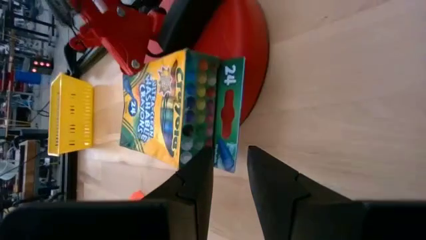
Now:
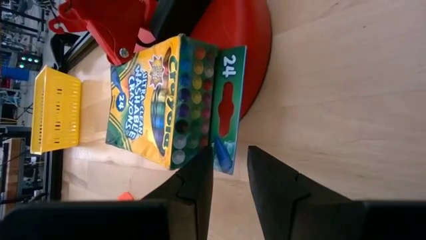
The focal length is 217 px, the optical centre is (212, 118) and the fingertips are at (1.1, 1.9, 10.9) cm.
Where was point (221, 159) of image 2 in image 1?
[224, 159]
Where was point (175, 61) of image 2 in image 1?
[181, 73]
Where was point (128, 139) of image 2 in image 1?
[140, 141]
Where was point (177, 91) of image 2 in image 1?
[183, 99]
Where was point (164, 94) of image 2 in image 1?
[172, 101]
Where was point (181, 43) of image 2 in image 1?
[186, 57]
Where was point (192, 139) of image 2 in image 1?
[198, 142]
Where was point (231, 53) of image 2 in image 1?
[231, 63]
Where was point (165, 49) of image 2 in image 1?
[172, 61]
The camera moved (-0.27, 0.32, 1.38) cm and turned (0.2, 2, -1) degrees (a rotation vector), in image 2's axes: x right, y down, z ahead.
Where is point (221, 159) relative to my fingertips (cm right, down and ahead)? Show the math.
In image 1: (224, 159)
Lens distortion: small
With the camera's turn undone = (224, 159) rotated by (-0.2, -2, 1) degrees = (216, 160)
Disparity in x = 216 - 221 = -5 px, too small to triangulate
Depth ≈ 12.3 cm
Right of the camera = (x - centre x) * depth / focal length = (221 - 212) * 12.3 / 217 = 0.5 cm
Down from the camera = (y - centre y) * depth / focal length = (159 - 118) * 12.3 / 217 = 2.3 cm
Offset = (right, down, depth) - fingertips = (0.5, 2.3, 12.3) - (1.1, 1.9, 10.9) = (-0.6, 0.4, 1.4) cm
Would closing now pinch that exact spot? maybe
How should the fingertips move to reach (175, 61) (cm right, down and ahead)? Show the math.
In image 1: (181, 73)
Lens distortion: small
With the camera's turn undone = (181, 73) rotated by (-0.2, -2, 1) degrees = (174, 73)
Disparity in y = 73 - 61 = 12 px
Pixels from centre = 73 - 118 = -45 px
Depth = (focal length * move down - pixels from centre * move ahead) / disparity = (217 * 0.32 - (-45) * 1.38) / 12 = (69.44 - (-62.1)) / 12 = 131.54 / 12 = 11.0 cm
Right of the camera = (x - centre x) * depth / focal length = (175 - 212) * 11.0 / 217 = -1.9 cm
Down from the camera = (y - centre y) * depth / focal length = (61 - 118) * 11.0 / 217 = -2.9 cm
Offset = (right, down, depth) - fingertips = (-1.9, -2.9, 11.0) - (1.1, 1.9, 10.9) = (-3.0, -4.8, 0.1) cm
Would closing now pinch that exact spot? no
